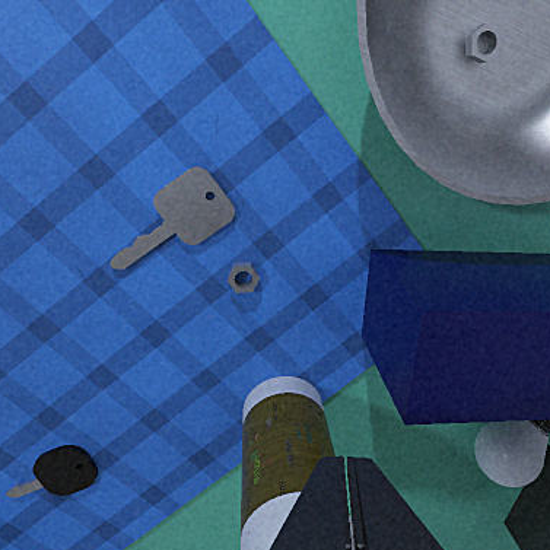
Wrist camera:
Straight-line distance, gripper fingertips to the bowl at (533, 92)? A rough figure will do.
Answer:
Roughly 18 cm
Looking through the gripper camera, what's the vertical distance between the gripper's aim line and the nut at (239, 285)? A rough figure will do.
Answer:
Up by 3 cm
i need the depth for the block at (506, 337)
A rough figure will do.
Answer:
Roughly 17 cm
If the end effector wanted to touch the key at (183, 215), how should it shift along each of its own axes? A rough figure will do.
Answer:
Left by 7 cm, then up by 7 cm, then forward by 9 cm
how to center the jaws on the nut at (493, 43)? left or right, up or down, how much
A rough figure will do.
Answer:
Right by 7 cm, then up by 14 cm
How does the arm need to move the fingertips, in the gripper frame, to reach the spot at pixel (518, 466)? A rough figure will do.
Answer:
Right by 10 cm, then down by 7 cm, then forward by 11 cm
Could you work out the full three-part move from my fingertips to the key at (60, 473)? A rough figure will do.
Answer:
Left by 14 cm, then down by 7 cm, then forward by 10 cm
